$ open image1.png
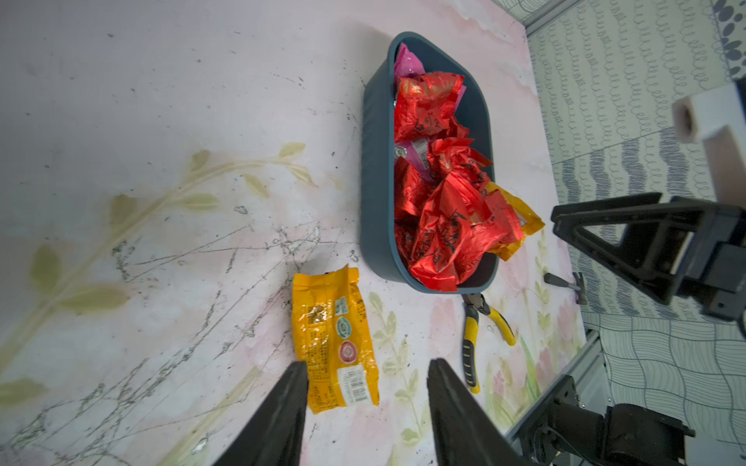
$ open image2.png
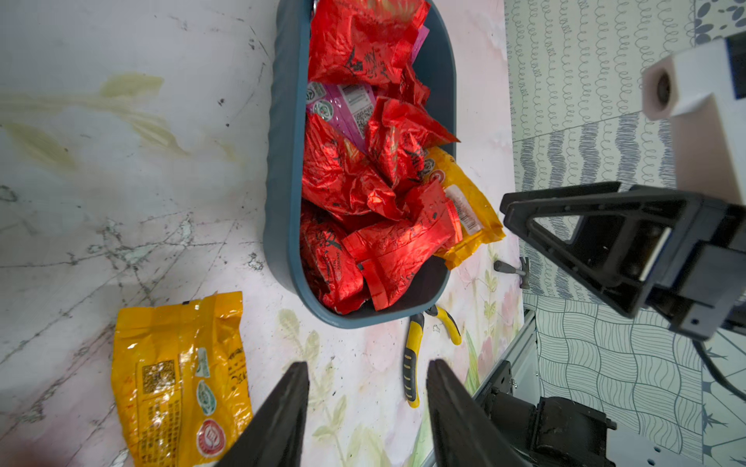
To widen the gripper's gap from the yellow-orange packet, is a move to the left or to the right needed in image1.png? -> Left
